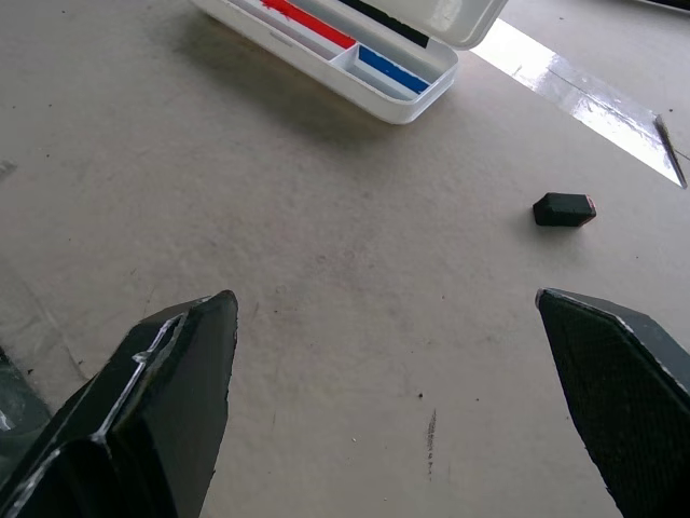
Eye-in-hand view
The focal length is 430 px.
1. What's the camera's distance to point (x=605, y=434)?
7.5 centimeters
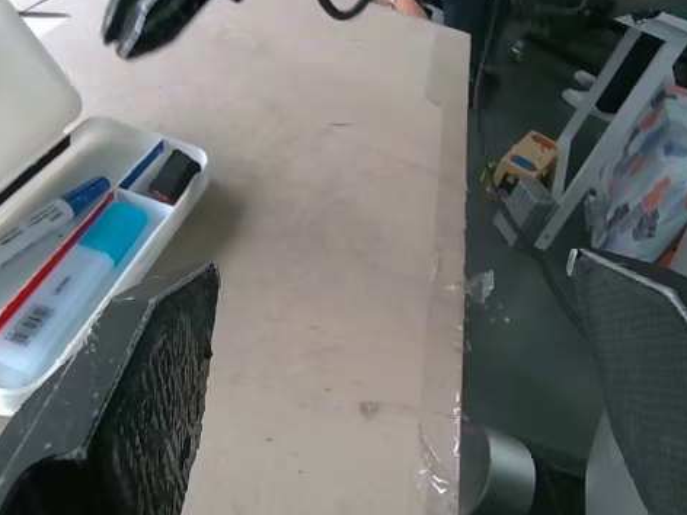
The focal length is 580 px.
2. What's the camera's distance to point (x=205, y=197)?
35.6 centimeters
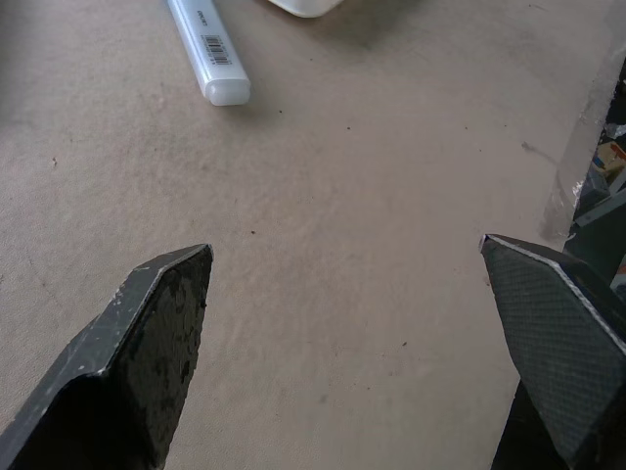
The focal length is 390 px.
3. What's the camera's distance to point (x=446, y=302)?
17.6 centimeters
